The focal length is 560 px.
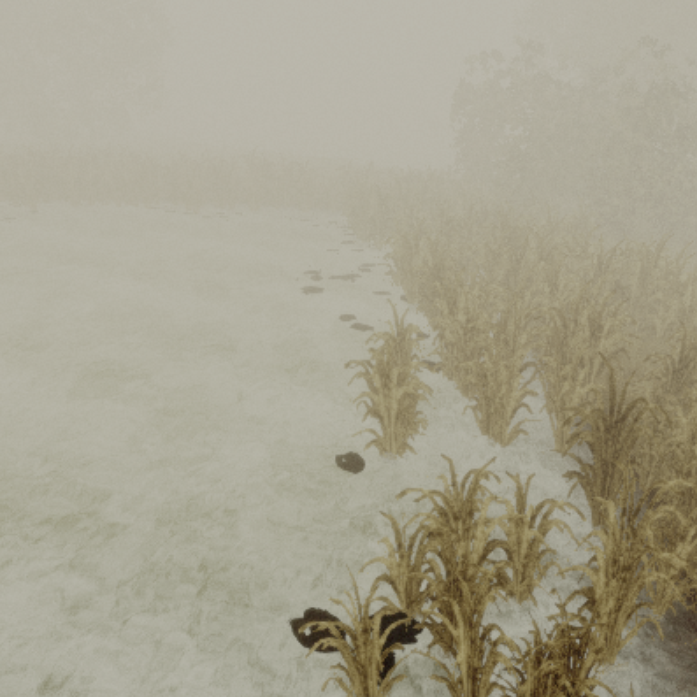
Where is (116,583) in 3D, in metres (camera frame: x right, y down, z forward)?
(-2.44, 2.51, 5.86)

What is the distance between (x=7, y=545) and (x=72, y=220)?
17.6m

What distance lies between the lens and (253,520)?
6807 millimetres

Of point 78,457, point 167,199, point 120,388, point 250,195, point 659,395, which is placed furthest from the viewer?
point 167,199

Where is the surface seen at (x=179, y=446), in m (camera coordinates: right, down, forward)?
(-2.45, 1.48, 8.34)

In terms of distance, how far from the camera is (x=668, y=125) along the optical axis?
61.8 ft

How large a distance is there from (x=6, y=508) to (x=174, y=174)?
60.1 feet

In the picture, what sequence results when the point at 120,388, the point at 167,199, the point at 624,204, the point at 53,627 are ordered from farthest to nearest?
the point at 167,199
the point at 624,204
the point at 120,388
the point at 53,627

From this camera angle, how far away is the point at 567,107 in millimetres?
21774

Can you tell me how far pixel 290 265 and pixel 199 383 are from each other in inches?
307

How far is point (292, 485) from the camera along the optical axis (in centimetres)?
746

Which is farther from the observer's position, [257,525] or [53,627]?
[257,525]

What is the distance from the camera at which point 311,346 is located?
11.8 metres

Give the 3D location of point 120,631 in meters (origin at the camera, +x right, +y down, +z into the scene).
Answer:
(-2.19, 2.74, 5.28)

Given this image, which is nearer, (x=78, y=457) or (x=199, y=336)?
(x=78, y=457)

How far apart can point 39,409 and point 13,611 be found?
14.4 feet

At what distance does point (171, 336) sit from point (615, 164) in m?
14.8

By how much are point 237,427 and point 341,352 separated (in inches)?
132

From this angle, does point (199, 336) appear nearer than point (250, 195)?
Yes

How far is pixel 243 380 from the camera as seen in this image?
10.4 metres

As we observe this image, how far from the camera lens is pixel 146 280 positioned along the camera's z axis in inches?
619

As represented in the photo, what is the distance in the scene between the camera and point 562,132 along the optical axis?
73.4 feet
